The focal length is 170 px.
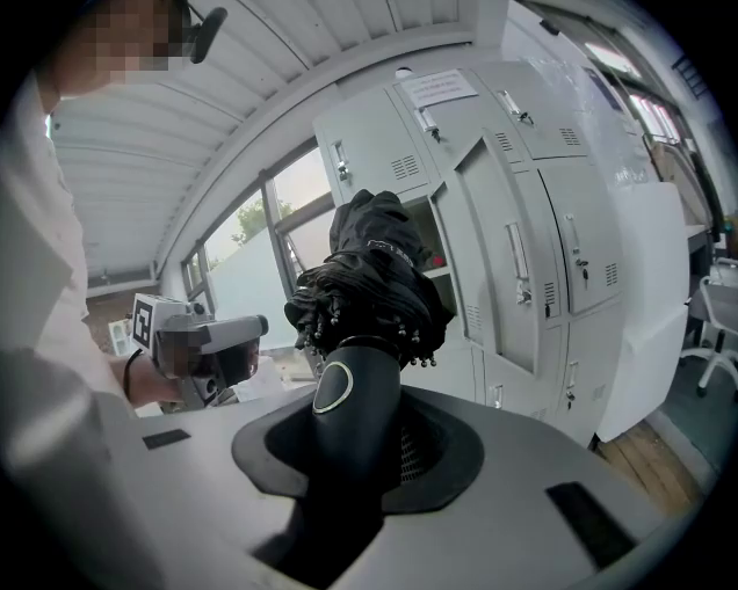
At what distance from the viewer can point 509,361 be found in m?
0.300

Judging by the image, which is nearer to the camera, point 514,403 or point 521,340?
point 521,340

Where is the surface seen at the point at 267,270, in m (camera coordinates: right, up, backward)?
(-1.039, 0.250, -1.639)

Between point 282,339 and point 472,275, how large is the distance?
6.047ft

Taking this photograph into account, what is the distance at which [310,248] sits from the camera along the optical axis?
4.863ft

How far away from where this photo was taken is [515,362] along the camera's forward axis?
0.289 m

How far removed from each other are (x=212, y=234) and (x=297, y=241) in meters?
1.663

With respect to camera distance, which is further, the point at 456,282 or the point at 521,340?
the point at 456,282

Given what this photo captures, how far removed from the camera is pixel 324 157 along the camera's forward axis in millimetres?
516

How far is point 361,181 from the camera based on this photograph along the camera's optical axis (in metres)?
0.495

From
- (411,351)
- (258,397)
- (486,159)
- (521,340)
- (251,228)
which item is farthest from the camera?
(251,228)

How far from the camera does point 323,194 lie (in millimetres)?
1368

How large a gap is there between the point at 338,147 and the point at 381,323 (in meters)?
0.668

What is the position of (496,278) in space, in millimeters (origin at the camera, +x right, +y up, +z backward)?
(256, 33, -308)

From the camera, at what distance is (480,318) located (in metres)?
0.371

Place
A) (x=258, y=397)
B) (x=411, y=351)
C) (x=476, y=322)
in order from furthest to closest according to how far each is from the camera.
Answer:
(x=258, y=397) > (x=476, y=322) > (x=411, y=351)

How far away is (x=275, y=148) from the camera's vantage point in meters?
1.240

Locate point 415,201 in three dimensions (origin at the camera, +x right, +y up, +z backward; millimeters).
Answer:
(138, 276, -469)

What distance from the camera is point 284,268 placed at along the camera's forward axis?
1.482 meters

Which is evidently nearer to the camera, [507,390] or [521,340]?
[521,340]

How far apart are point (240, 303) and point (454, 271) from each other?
2311 mm

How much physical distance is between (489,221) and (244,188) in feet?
7.657

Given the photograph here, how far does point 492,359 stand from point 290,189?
195.7cm
